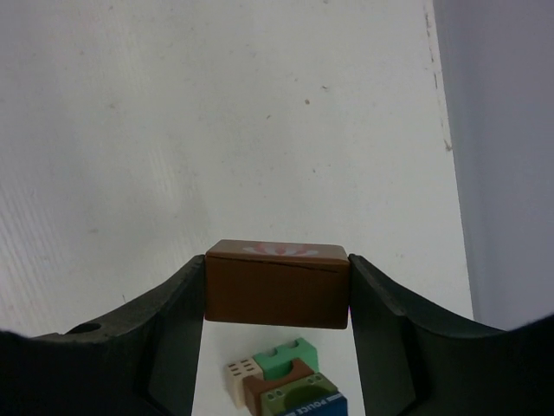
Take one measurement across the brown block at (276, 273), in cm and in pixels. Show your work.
True size ~ 3.4 cm
Edge pixels: (274, 325), (278, 242)
Size in the image = sqrt((278 - 274)**2 + (325 - 242)**2) = 83 px
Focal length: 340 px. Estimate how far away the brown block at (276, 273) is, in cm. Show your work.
Distance = focal length * true size / size in the image = 340 * 3.4 / 83 = 13.9 cm
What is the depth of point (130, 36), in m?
0.273
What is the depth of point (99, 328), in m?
0.072
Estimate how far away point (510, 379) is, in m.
0.049
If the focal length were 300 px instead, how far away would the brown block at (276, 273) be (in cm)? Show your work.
Distance = focal length * true size / size in the image = 300 * 3.4 / 83 = 12.3 cm
